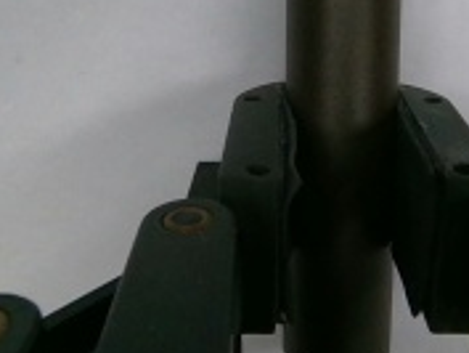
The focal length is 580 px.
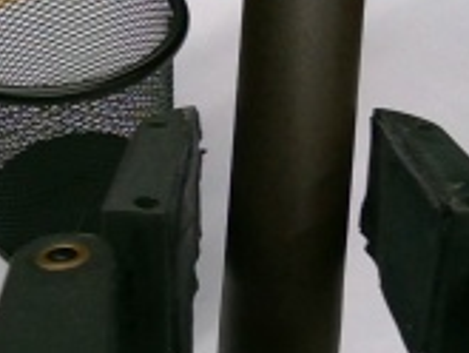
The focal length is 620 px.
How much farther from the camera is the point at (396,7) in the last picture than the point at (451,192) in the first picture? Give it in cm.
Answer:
34.4 cm.
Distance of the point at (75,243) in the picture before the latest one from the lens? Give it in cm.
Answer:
12.2 cm.
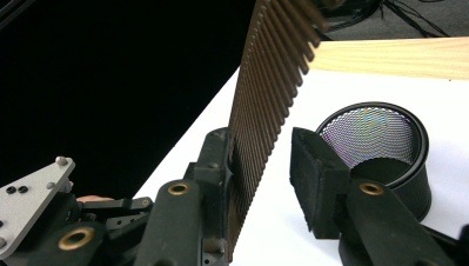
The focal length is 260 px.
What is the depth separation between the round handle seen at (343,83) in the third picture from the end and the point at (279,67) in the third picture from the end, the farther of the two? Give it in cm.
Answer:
3.0 cm.
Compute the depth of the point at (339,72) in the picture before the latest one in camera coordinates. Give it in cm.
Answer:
10.1 cm.
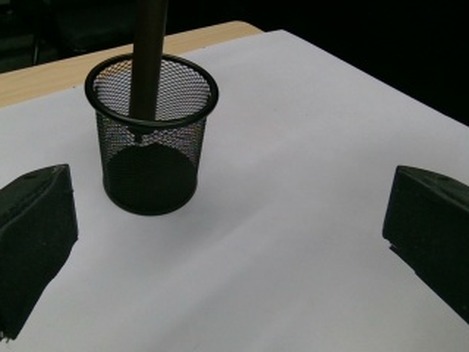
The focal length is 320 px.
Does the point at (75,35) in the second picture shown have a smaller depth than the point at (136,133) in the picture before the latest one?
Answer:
Yes.
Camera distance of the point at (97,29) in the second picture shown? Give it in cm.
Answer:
25.0 cm.
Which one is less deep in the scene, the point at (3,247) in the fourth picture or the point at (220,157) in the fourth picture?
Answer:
The point at (3,247) in the fourth picture.
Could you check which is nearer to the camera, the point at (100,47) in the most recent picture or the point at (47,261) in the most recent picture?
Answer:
The point at (47,261) in the most recent picture.
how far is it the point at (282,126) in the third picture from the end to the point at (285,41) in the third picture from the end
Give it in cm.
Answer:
1.4 cm.
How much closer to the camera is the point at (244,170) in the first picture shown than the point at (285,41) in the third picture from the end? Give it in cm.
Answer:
2.6 cm.
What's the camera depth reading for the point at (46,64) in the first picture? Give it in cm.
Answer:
11.3 cm.
